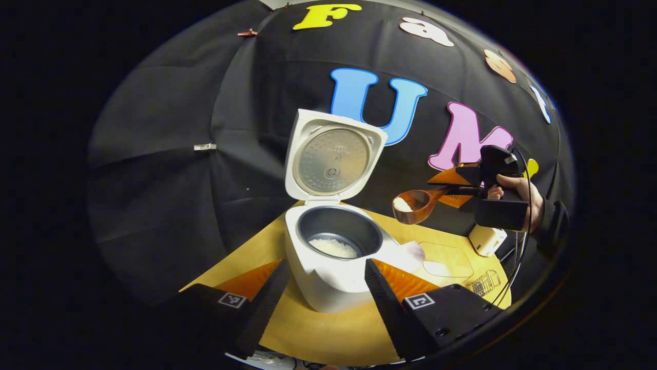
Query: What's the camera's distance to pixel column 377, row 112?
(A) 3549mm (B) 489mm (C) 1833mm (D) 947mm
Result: B
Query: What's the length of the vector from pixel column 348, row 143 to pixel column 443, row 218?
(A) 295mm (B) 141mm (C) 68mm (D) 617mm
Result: D
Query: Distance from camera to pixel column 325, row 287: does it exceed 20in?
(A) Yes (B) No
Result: B
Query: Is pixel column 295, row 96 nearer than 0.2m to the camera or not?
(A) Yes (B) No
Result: B
